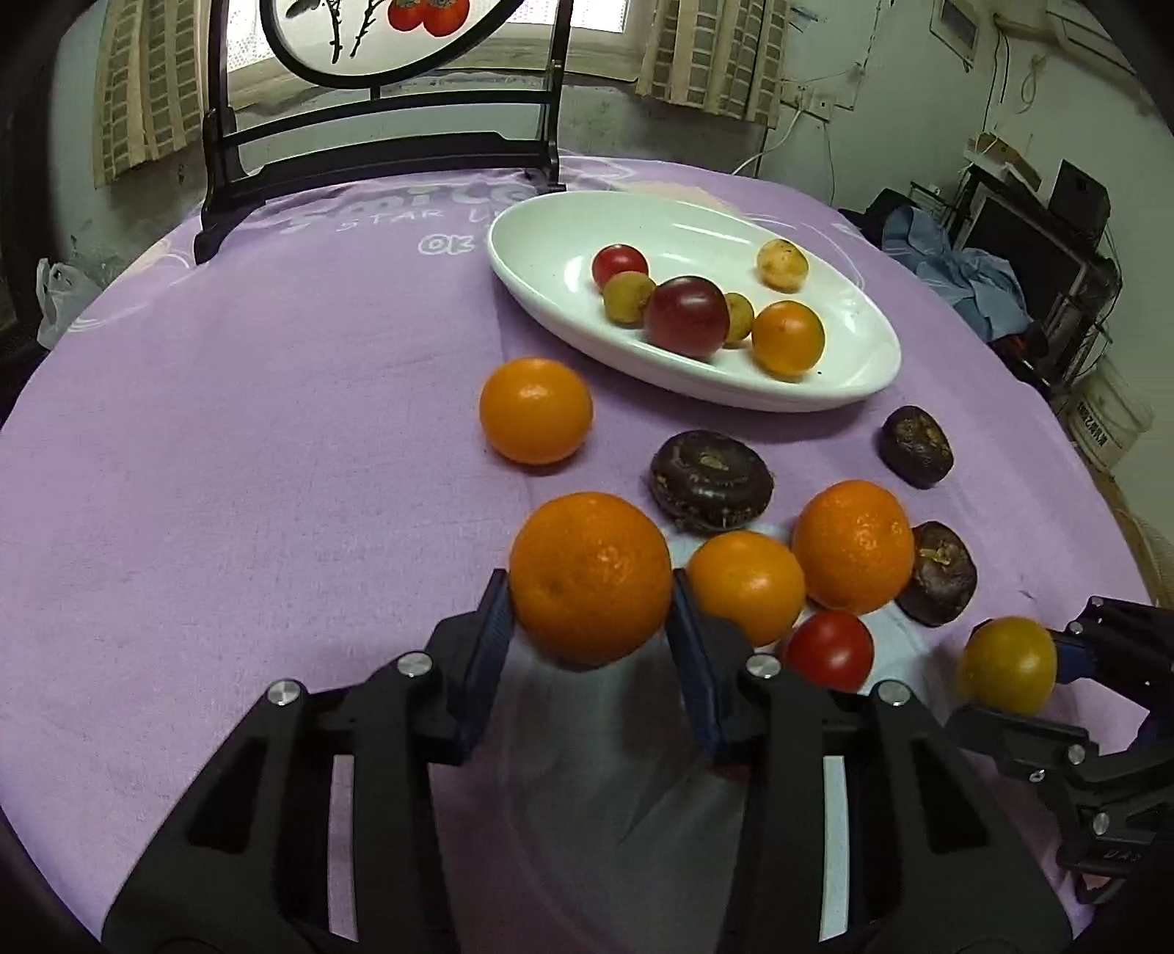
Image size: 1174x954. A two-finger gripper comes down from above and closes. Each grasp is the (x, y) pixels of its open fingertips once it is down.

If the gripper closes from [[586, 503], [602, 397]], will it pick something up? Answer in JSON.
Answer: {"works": false, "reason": "slips"}

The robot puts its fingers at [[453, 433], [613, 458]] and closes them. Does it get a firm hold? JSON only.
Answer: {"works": true}

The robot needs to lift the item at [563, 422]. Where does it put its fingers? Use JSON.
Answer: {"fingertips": [[475, 385], [597, 494]]}

